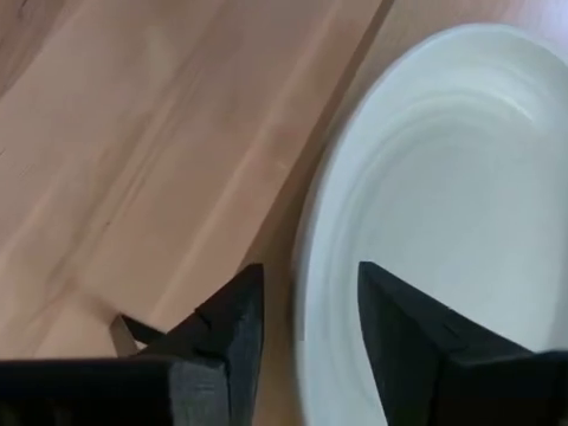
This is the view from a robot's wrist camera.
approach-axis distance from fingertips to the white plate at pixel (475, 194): 5.0 cm
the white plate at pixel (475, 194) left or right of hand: Right
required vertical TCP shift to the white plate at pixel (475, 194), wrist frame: Up: 0.9 cm
